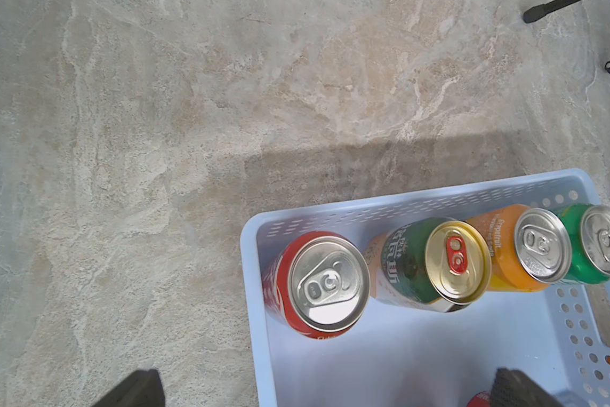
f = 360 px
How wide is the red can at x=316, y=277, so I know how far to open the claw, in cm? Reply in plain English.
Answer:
The true width of the red can at x=316, y=277 is 6.0 cm.
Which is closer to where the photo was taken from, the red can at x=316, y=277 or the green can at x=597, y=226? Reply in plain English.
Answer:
Comparing the red can at x=316, y=277 and the green can at x=597, y=226, the smaller distance from the camera belongs to the red can.
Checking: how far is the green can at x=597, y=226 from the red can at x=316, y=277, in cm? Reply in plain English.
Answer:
The distance of the green can at x=597, y=226 from the red can at x=316, y=277 is about 23.9 cm.
